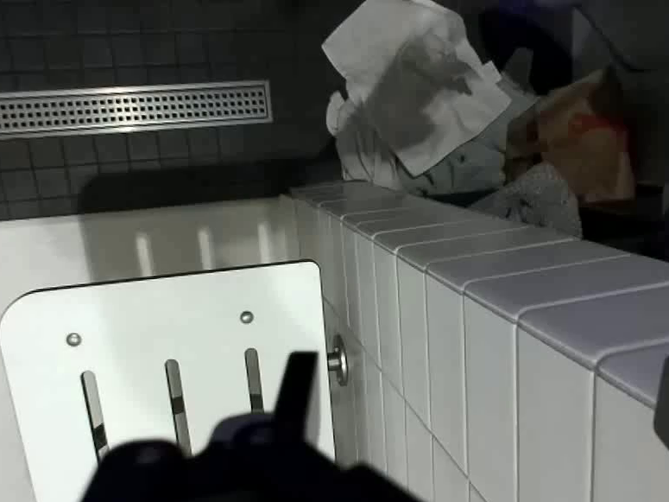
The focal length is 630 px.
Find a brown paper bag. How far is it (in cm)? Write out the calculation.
Location: (568, 135)
Edges: (506, 147), (627, 133)
Apparent span = √((627 - 506)² + (147 - 133)²) = 122 px
Actual span ≈ 20.9 cm
Distance = focal length · actual span / apparent span = 630 · 20.9 / 122 = 107.9 cm
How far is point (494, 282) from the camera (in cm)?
41.9
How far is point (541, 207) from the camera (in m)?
0.839
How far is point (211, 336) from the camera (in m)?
0.714
